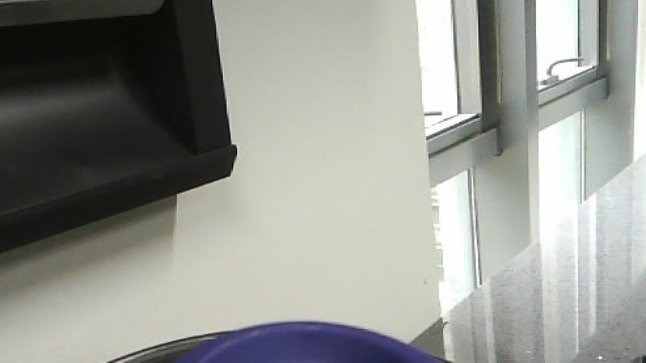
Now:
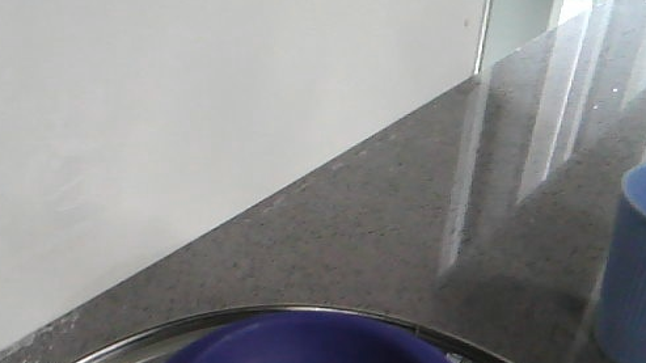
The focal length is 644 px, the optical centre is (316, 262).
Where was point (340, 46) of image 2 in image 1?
hidden
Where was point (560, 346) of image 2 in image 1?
out of view
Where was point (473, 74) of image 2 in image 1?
[440, 316]
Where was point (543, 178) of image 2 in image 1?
out of view
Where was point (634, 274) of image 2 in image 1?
out of view
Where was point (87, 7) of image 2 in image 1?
out of view
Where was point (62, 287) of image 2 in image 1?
out of view
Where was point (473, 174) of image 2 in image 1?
out of view
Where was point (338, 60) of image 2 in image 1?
hidden
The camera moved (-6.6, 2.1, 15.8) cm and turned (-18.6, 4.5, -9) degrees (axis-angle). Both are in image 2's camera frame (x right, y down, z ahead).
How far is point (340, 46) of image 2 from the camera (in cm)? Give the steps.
In image 1: hidden, so can't triangulate
Depth by eye ≈ 47.0 cm
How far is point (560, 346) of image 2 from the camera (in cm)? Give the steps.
In image 1: out of view, so can't triangulate
Depth by eye ≈ 39.8 cm
